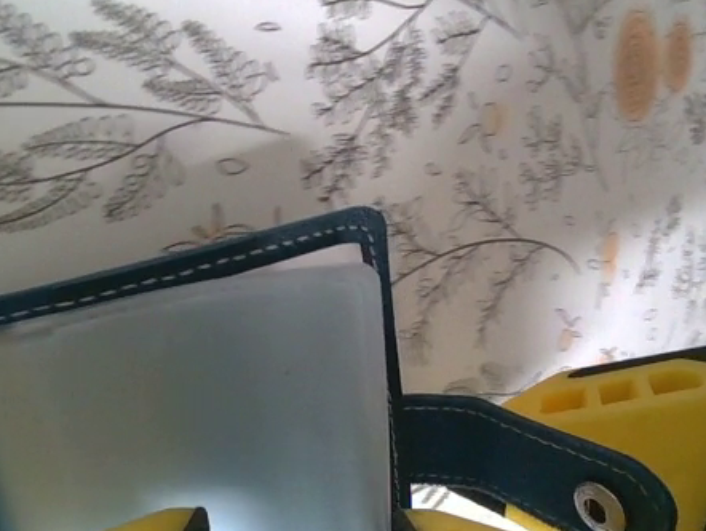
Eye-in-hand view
(1) Report the depth value at the spot at pixel (412, 13).
Solution: Approximately 0.149m.
(2) If you measured from the camera, how much farther would the spot at pixel (692, 48) be than the spot at pixel (686, 517)?
Solution: Approximately 0.138m.
(3) Compute the norm of the vector from the spot at pixel (686, 517) to the spot at pixel (634, 24).
Solution: Approximately 0.171m.
(4) Is the spot at pixel (293, 51) farther from the camera than the spot at pixel (634, 24), or is it the other way around?
Solution: The spot at pixel (634, 24).
(5) For the log: distance between the spot at pixel (665, 173) and the spot at pixel (293, 51)?
Solution: Approximately 0.204m.
